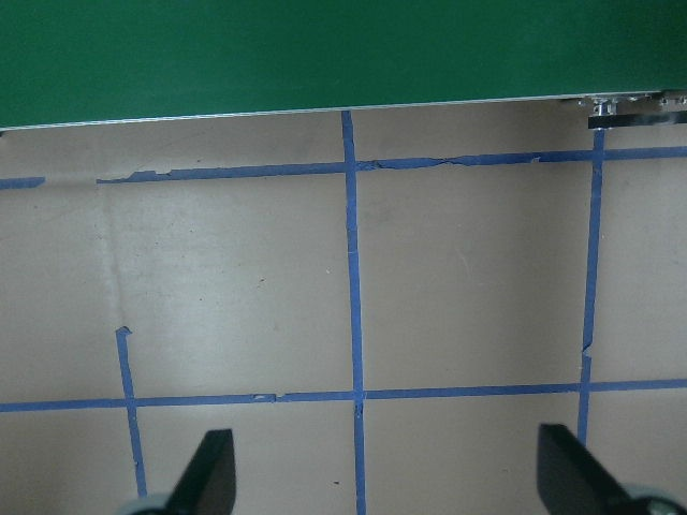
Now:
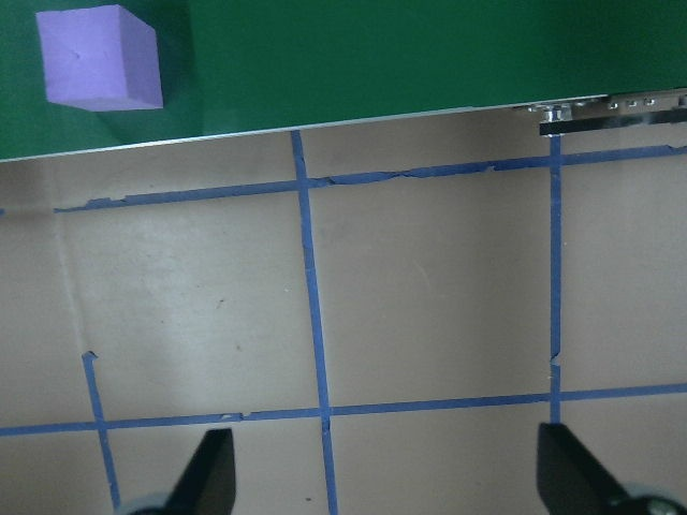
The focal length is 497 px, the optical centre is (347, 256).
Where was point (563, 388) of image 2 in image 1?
[592, 379]
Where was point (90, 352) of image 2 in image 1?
[125, 327]
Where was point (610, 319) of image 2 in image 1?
[641, 312]
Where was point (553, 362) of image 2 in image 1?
[584, 353]
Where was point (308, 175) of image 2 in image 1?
[356, 157]
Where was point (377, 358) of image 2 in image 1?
[413, 343]
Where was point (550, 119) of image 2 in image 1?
[599, 113]
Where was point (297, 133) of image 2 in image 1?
[348, 114]
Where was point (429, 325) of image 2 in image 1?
[467, 312]
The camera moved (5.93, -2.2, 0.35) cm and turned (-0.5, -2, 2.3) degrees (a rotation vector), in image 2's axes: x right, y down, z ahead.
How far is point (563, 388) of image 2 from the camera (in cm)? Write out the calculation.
Match in image 1: (592, 379)
Lens distortion: small
Without the rotation = (592, 379) rotated by (0.5, 2, -2.3) degrees = (618, 366)
Shift in x = 618 − 563 = 55 px
Pixels from centre = 618 − 347 = 271 px
Depth = (focal length × move right − pixels from centre × move ahead) ÷ shift = (497 × 5.93 − 271 × 0.35) ÷ 55 = (2947.21 − 94.85) ÷ 55 = 2852.36 ÷ 55 = 51.9 cm
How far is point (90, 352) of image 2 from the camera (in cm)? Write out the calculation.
Match in image 1: (125, 327)
Lens distortion: small
Without the rotation = (125, 327) rotated by (0.5, 2, -2.3) degrees = (149, 330)
Shift in x = 149 − 90 = 59 px
Pixels from centre = 149 − 347 = -198 px
Depth = (focal length × move right − pixels from centre × move ahead) ÷ shift = (497 × 5.93 − (-198) × 0.35) ÷ 59 = (2947.21 − (-69.3)) ÷ 59 = 3016.51 ÷ 59 = 51.1 cm
